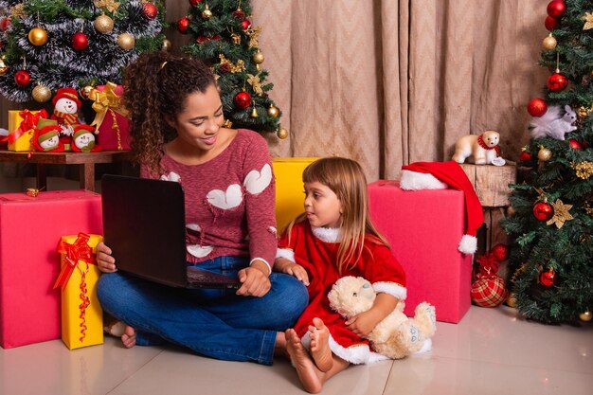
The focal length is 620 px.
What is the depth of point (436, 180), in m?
1.88
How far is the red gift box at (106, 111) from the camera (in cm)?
223.6
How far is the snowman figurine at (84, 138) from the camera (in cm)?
218.6
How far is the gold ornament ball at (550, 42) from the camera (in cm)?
186.8
